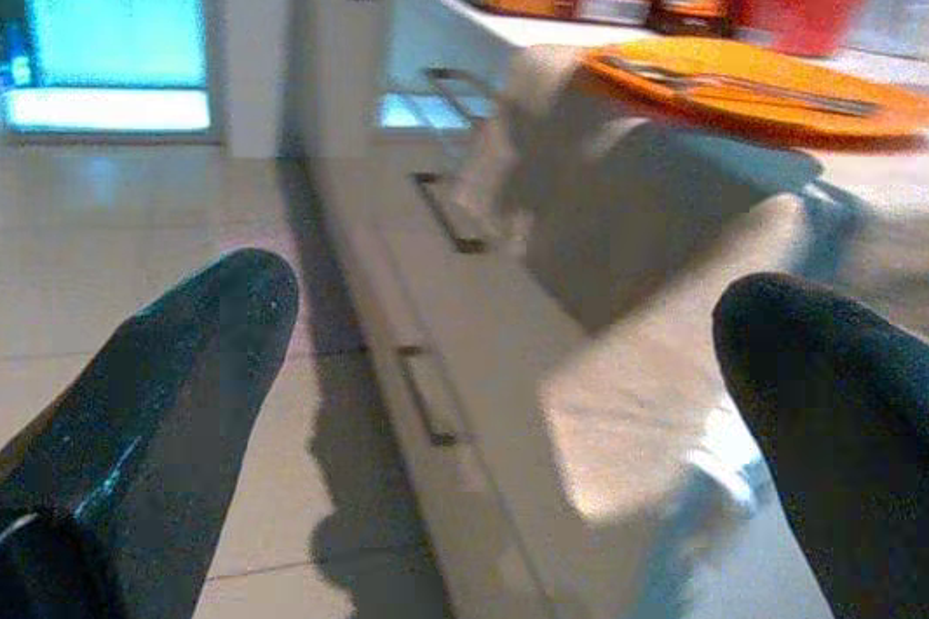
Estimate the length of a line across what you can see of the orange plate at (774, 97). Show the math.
Physical span ≈ 19.9 cm
Endpoints: (601, 48), (918, 139)
Span in the image = √((918 - 601)² + (139 - 48)²) = 330 px
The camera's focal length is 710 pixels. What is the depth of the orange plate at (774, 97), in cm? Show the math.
Depth = focal length × physical span / span in the image = 710 × 19.9 / 330 = 42.8 cm
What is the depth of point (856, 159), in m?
0.363
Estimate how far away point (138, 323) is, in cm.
7.7
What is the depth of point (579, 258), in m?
0.431
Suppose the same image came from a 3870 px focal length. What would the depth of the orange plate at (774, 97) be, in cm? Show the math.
Depth = focal length × physical span / span in the image = 3870 × 19.9 / 330 = 233.4 cm
